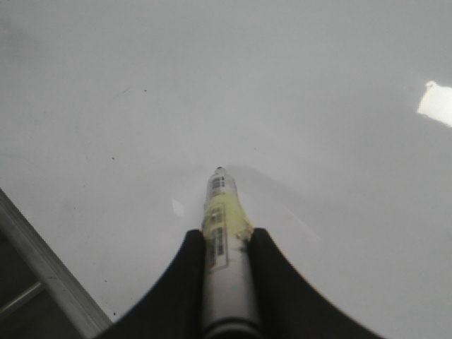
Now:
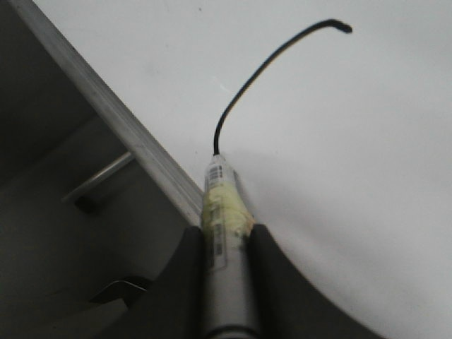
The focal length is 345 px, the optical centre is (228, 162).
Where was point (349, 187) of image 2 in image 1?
hidden
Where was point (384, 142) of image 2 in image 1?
hidden
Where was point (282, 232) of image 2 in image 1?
out of view
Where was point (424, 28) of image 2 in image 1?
[278, 192]
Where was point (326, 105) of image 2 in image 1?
hidden
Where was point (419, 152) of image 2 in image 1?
hidden
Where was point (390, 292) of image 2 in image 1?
out of view
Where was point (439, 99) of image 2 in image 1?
[292, 240]
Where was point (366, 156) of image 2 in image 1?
hidden
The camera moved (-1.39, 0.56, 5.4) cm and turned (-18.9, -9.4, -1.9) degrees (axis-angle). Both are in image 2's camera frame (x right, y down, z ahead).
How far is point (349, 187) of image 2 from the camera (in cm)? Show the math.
Same point in image 1: hidden, so can't triangulate
Estimated depth: about 15.2 cm
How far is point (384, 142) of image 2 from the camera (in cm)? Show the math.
Same point in image 1: hidden, so can't triangulate
Estimated depth: about 14.3 cm
